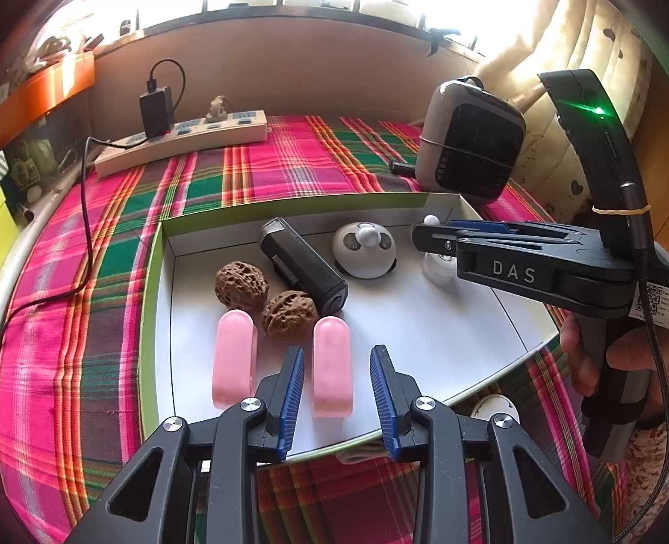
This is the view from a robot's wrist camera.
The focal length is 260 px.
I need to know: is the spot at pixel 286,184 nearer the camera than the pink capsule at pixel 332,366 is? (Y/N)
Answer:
N
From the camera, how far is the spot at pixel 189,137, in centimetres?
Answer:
26.4 cm
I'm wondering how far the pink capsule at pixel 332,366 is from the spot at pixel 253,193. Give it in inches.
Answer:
6.9 in
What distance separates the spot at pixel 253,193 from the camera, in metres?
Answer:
0.225 m
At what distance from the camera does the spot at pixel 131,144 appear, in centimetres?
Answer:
24.8 cm
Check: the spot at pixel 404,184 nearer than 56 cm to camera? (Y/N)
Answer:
Y
